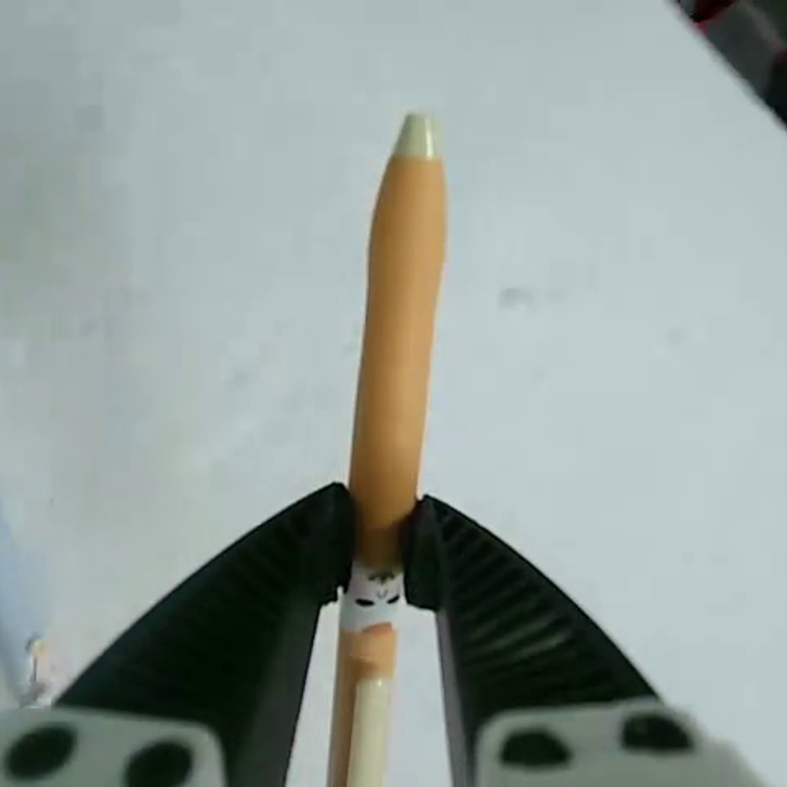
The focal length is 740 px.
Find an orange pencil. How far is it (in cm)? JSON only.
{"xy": [409, 233], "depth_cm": 12.4}
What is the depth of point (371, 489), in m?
0.135
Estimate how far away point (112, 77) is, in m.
0.226
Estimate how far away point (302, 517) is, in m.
0.126
